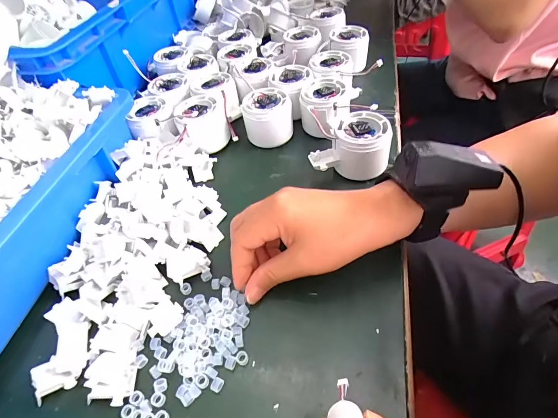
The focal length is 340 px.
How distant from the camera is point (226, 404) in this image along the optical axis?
0.234 m

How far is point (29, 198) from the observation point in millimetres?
290

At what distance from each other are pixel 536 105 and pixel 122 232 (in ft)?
2.279

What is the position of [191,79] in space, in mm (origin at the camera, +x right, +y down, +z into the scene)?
(-115, -172, 450)

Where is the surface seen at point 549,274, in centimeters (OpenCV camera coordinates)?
(87.1, 21.0, 109.8)

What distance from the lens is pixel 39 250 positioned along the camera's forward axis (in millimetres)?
306

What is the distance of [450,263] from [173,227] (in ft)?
1.185

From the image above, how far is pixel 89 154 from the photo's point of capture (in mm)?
330

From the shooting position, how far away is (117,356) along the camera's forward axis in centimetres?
25.6

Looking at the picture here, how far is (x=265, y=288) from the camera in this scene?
27.4 centimetres

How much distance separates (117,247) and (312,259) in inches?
6.61

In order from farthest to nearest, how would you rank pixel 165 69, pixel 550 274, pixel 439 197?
pixel 550 274, pixel 165 69, pixel 439 197

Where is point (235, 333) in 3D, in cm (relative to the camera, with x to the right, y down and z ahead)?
(-3.3, 9.6, 26.2)

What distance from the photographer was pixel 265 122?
38.7 centimetres

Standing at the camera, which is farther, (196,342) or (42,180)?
(42,180)

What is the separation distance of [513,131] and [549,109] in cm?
39.5

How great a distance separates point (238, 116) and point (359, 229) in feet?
0.778

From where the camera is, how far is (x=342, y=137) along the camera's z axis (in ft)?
1.096

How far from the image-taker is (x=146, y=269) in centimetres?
29.5

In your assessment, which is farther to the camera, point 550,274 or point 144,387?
point 550,274

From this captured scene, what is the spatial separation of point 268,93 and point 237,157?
8.6 cm

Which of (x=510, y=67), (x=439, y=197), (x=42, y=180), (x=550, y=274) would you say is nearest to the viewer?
(x=439, y=197)

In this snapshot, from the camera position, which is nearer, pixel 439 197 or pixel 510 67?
pixel 439 197
